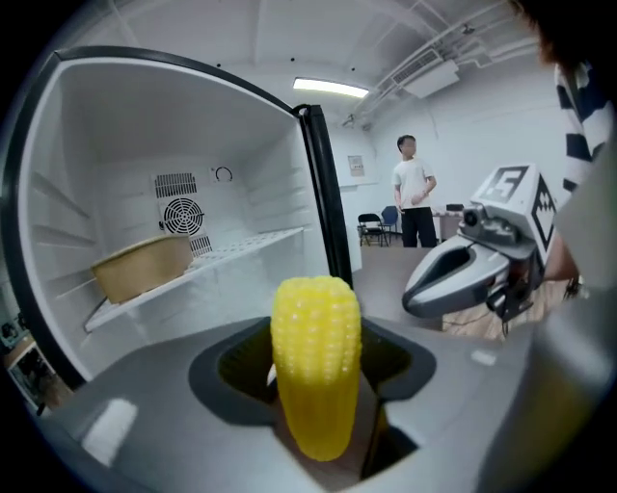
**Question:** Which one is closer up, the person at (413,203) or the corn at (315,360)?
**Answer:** The corn is the nearer one.

